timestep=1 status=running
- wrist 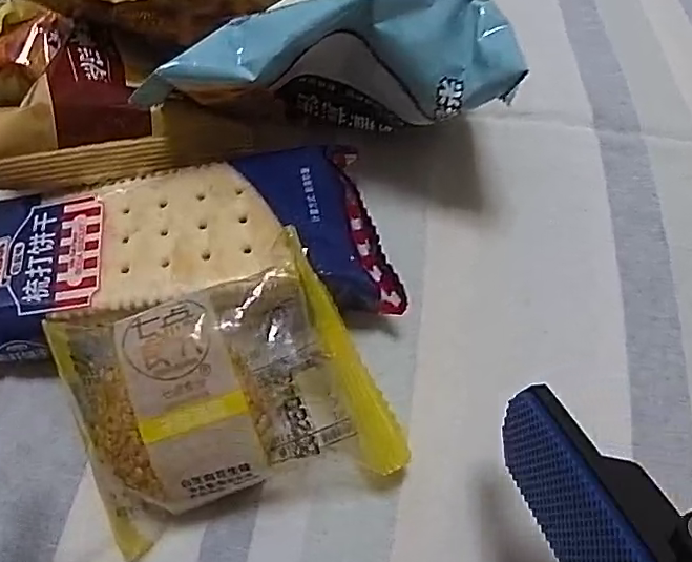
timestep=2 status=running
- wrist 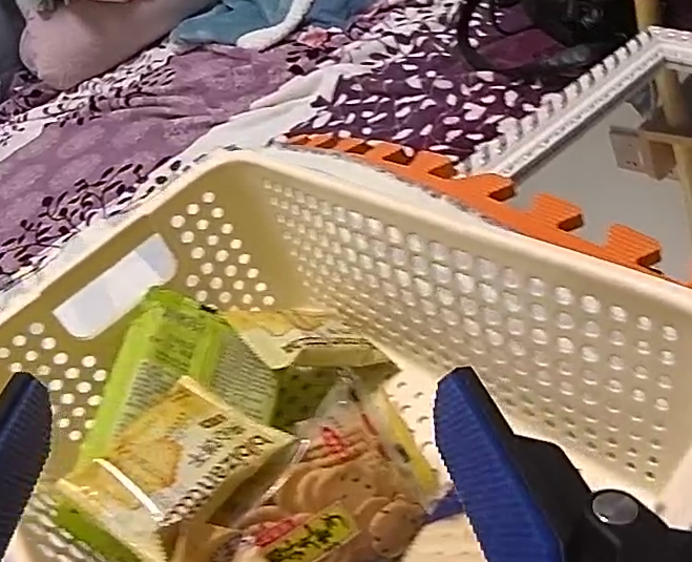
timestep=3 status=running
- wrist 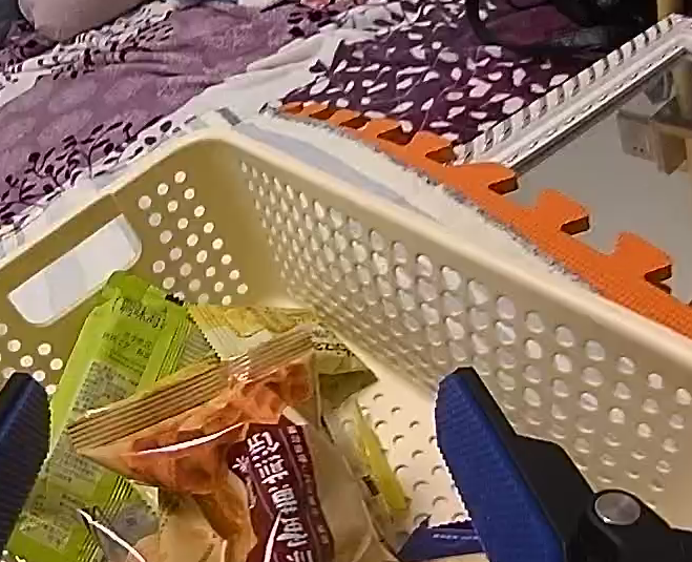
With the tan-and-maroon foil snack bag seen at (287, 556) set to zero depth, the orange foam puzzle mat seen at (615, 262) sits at 16.8 centimetres.
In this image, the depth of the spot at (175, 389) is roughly 19.1 centimetres.
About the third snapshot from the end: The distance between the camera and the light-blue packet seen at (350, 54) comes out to 15.4 centimetres.
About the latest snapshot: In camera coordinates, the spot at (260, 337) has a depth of 27.2 centimetres.
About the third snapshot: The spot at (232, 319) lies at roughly 28.5 centimetres from the camera.
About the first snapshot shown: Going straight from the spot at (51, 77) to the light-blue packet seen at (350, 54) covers 8.2 centimetres.
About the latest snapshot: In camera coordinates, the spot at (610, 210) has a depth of 35.7 centimetres.
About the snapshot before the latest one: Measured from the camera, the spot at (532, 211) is 38.9 centimetres away.
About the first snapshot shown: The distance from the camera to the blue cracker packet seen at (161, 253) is 15.3 centimetres.
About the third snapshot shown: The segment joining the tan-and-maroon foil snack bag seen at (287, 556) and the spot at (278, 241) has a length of 19.1 centimetres.
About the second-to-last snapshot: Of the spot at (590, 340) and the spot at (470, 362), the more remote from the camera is the spot at (470, 362).
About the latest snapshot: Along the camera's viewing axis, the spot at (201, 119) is 75.9 centimetres out.
